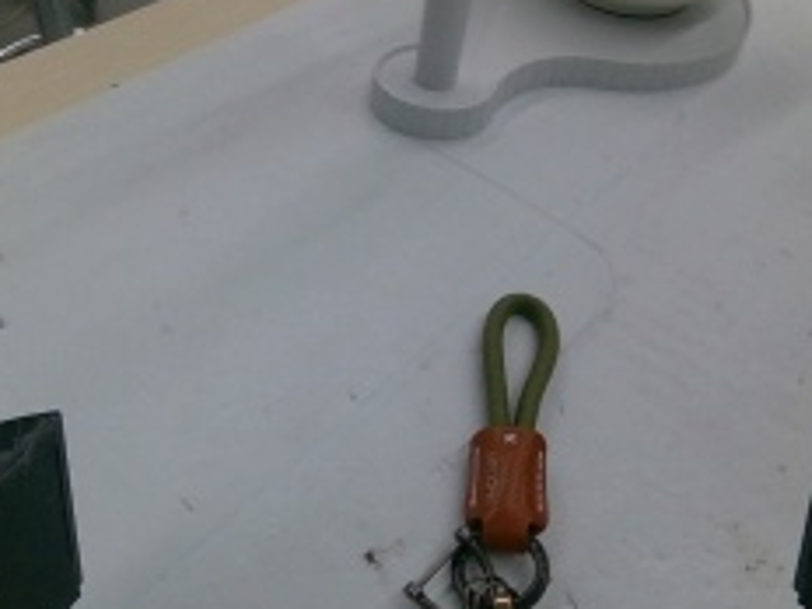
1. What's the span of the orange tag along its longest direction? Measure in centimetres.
3.9cm
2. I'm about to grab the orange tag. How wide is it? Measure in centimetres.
2.2cm
